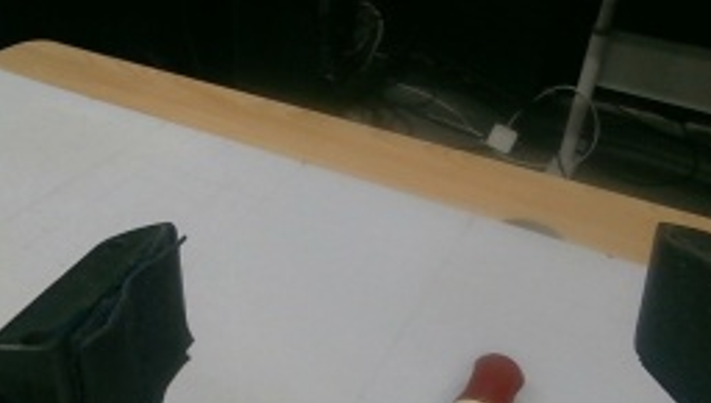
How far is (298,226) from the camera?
0.352 m

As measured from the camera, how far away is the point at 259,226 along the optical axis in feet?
1.155

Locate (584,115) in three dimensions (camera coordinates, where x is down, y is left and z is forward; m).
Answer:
(-0.212, -0.569, 1.506)

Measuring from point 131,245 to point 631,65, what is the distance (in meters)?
1.563

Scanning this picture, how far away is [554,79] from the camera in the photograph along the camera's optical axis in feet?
5.282

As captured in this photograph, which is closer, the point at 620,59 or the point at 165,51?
the point at 620,59

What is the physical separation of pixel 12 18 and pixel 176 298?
4.831 ft

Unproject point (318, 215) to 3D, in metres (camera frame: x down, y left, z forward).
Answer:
(0.009, 0.022, 0.361)

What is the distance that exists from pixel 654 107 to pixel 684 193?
11.16 inches

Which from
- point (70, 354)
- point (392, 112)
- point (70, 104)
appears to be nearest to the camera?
point (70, 354)

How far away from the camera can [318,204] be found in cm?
37.1

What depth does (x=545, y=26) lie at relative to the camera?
1.567 meters

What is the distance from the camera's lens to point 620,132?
1.800m

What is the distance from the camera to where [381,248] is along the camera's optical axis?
0.338 m

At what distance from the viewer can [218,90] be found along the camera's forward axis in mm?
536

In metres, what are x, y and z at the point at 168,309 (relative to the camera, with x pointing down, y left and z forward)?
(0.016, 0.028, 0.090)

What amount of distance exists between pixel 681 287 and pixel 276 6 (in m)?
1.469

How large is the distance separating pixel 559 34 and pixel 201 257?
4.688 feet

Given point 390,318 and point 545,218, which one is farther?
point 545,218

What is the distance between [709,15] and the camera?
4.371 feet

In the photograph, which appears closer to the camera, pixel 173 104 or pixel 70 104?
pixel 70 104

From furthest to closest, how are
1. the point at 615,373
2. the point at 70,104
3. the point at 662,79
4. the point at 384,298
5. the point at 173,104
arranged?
the point at 662,79 → the point at 173,104 → the point at 70,104 → the point at 384,298 → the point at 615,373

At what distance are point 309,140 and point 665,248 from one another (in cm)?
39.0
